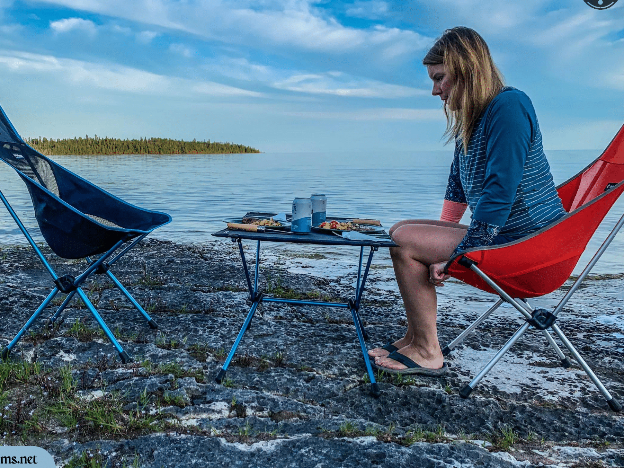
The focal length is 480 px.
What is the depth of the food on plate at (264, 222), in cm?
254.5
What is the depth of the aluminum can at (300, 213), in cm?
239.8
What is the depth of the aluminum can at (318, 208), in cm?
263.7
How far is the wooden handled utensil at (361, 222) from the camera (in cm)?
275.6
